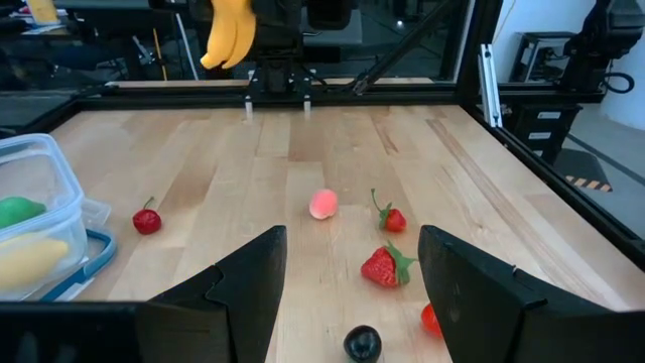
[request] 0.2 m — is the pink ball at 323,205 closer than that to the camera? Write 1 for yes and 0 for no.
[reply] 0
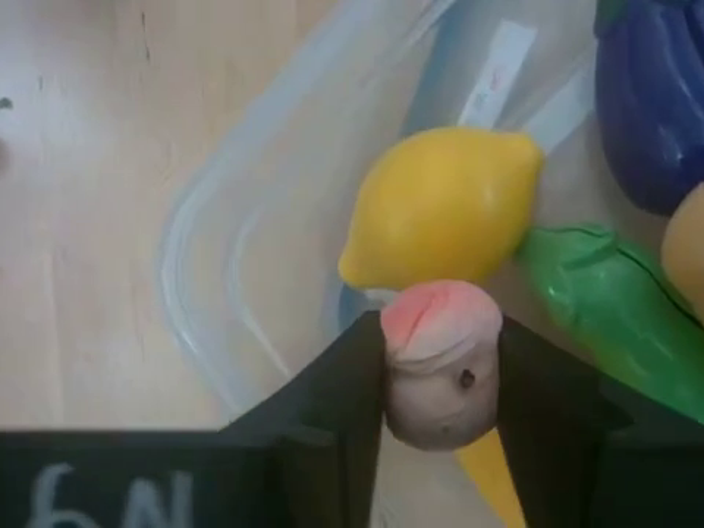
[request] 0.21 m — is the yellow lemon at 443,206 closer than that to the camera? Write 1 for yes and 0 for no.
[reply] 1
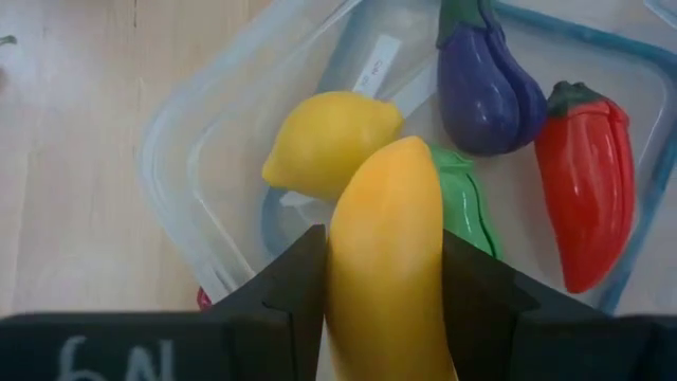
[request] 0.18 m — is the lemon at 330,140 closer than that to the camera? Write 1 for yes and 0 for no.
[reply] 1
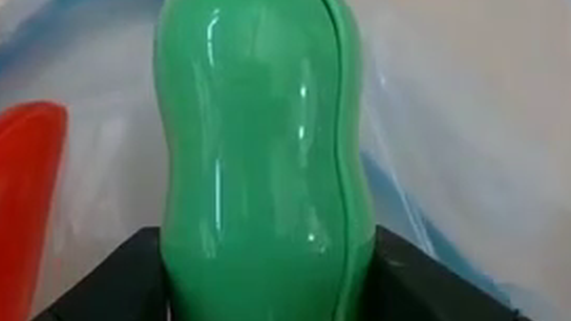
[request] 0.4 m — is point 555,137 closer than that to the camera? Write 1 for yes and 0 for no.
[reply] 1
